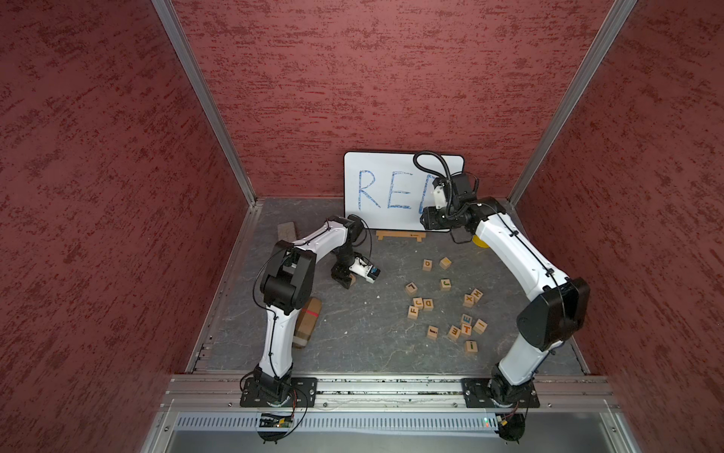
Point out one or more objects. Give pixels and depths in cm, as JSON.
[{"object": "wooden block right of T", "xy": [479, 326], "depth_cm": 85.0}, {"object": "wooden block letter L", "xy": [410, 288], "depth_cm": 92.8}, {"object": "wooden board stand", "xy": [381, 234], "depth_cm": 106.0}, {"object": "wooden block letter I red", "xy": [433, 332], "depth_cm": 84.0}, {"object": "wooden block letter F", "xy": [413, 312], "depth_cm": 88.0}, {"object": "wooden block letter i front", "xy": [470, 345], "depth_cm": 81.4}]
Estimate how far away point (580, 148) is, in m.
0.88
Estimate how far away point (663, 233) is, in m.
0.63
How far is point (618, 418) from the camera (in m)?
0.73
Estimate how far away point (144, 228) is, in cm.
68.1
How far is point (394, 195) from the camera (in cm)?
99.5
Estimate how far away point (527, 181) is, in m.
1.16
